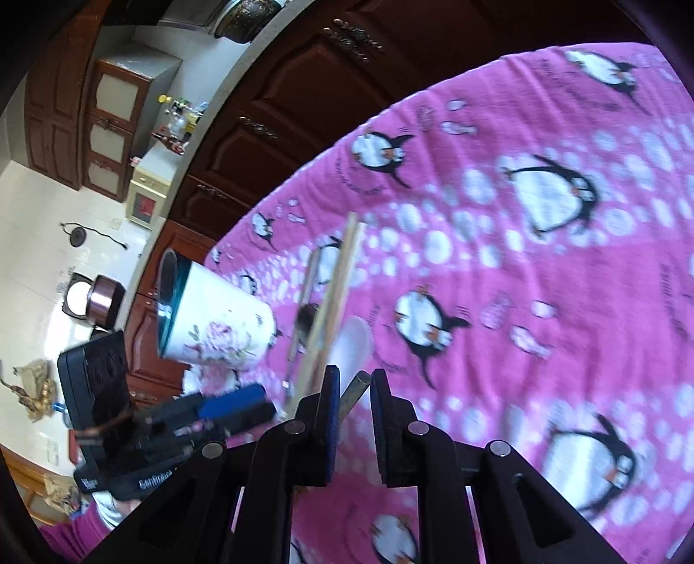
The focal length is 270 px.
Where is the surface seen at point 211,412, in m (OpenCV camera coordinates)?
(-0.111, 0.083, 0.182)

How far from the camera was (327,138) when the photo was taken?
742 mm

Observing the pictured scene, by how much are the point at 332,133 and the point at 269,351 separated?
74.8cm

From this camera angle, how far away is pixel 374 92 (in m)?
0.57

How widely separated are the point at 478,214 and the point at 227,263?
15.80 inches

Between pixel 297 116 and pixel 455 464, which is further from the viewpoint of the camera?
pixel 297 116

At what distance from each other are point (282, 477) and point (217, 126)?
99.4cm

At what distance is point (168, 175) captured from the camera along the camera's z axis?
1112mm

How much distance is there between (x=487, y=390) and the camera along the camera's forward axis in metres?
0.12

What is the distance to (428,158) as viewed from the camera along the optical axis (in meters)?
0.16

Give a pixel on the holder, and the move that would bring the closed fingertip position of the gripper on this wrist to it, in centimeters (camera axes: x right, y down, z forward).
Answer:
(216, 321), offset (-13.6, -2.4, 11.9)

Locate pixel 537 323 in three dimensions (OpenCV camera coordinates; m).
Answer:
(0.092, 0.007, 0.108)

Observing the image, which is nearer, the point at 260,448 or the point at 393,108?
the point at 260,448

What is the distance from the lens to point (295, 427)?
0.08m

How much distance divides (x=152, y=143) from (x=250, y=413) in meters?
1.95

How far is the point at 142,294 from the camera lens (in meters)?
0.98

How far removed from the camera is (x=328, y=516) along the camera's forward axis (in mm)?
152
